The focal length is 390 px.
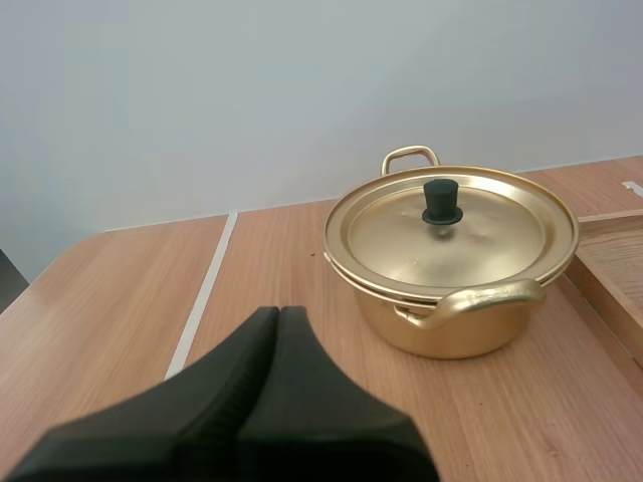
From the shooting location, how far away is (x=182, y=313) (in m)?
0.347

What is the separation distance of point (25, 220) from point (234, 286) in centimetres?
33.1

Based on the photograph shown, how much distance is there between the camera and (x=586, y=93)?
0.426 meters

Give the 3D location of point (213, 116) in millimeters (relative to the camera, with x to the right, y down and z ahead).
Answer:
(-128, -137, 432)

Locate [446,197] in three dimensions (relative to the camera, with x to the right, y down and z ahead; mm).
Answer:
(78, -28, 260)

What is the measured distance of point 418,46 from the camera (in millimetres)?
397

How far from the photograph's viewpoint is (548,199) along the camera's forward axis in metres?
0.279

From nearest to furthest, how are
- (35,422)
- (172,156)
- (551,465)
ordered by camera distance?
(551,465)
(35,422)
(172,156)

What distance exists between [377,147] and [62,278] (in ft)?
1.257

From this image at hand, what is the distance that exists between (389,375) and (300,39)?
32.6 centimetres

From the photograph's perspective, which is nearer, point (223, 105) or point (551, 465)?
point (551, 465)

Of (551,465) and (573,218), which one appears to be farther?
(573,218)

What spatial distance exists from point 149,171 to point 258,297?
0.233 m

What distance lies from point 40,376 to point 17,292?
0.273 metres

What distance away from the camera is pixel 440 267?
0.785 ft

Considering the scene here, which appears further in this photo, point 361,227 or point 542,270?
point 361,227

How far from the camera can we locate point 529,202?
0.284 metres

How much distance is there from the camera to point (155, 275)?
406 mm

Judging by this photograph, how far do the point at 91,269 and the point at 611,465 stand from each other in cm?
48.1

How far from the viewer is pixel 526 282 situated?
0.612ft

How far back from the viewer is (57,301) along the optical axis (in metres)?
0.393

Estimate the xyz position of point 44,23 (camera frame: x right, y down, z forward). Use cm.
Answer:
(-27.5, -21.0, 37.5)

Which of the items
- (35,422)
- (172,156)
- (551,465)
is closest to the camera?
(551,465)
